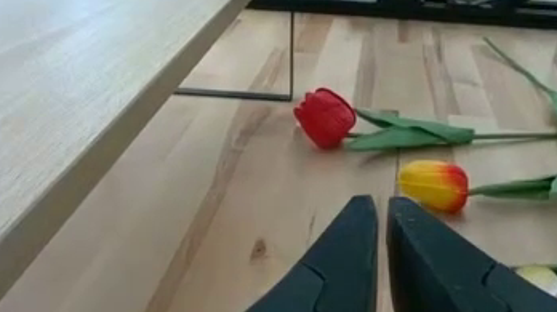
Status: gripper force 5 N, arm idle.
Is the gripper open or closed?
Nearly closed

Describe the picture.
A dark gripper points toward tulips lying on a light wood surface, with a pale board edge on the left.

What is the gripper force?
5 N

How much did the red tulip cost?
I can't tell its price from the photo.

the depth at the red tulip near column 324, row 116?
40.4 centimetres

